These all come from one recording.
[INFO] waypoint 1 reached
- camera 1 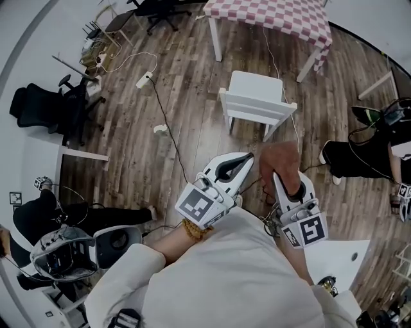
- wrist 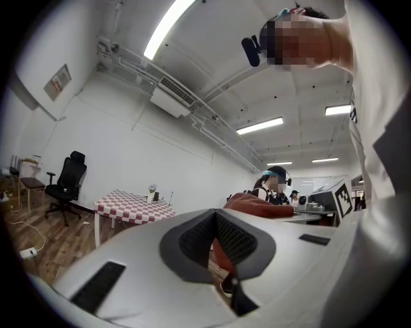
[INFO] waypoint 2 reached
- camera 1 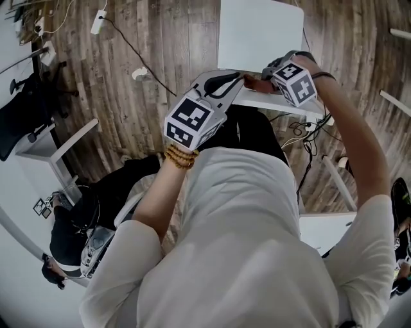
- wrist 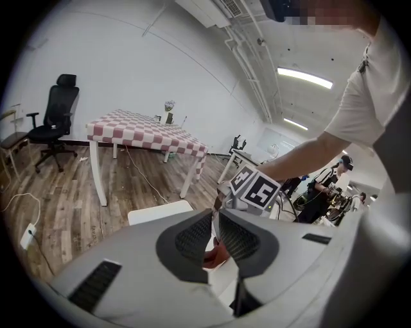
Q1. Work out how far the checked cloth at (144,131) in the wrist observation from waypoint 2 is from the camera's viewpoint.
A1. The checked cloth at (144,131) in the wrist observation from waypoint 2 sits about 0.61 metres away.

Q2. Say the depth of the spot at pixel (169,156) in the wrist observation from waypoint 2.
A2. Close to 1.84 metres.

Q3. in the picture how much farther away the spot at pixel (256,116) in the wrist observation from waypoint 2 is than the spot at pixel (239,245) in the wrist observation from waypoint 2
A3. 3.89 metres behind.

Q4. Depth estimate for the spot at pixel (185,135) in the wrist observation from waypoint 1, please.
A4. 2.82 metres from the camera.

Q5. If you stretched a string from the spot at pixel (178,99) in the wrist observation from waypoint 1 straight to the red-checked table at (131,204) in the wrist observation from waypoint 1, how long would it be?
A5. The distance is about 2.14 metres.

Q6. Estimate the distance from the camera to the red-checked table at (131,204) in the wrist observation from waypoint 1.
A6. Somewhere near 0.98 metres.

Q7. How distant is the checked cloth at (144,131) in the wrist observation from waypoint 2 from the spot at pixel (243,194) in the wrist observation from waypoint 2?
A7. About 0.75 metres apart.

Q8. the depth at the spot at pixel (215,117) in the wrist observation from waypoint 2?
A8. Estimated at 2.60 metres.

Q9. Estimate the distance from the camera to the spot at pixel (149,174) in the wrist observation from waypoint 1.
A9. Roughly 2.00 metres.

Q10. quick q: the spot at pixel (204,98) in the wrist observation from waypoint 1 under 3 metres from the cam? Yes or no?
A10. Yes

